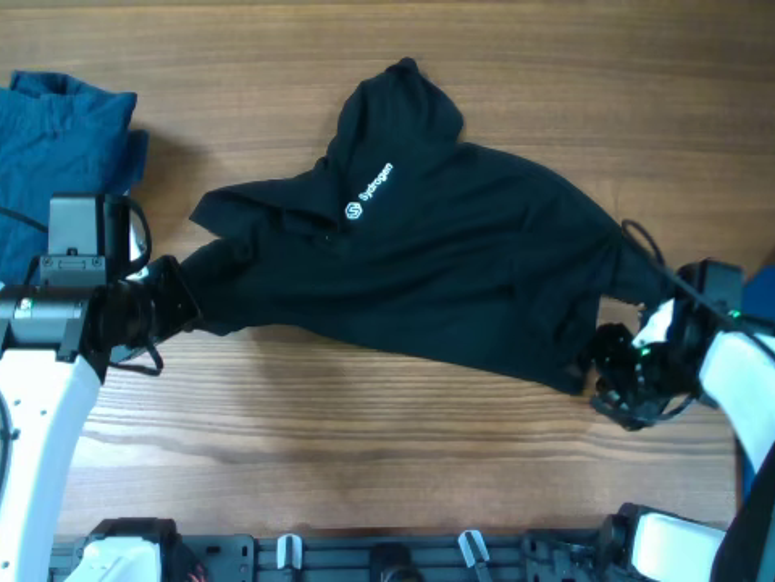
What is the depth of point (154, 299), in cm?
65.5
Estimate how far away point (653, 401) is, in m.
0.80
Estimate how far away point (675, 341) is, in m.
0.67
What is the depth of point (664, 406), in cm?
80.6
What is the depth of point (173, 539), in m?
0.70
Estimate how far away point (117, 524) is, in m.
0.70
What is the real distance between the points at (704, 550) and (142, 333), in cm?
48.4
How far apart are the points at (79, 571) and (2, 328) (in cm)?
23.4
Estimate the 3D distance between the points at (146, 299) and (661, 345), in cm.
51.4
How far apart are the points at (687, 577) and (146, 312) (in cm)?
48.8
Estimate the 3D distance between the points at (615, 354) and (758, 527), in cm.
35.4
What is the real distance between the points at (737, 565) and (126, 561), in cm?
47.0
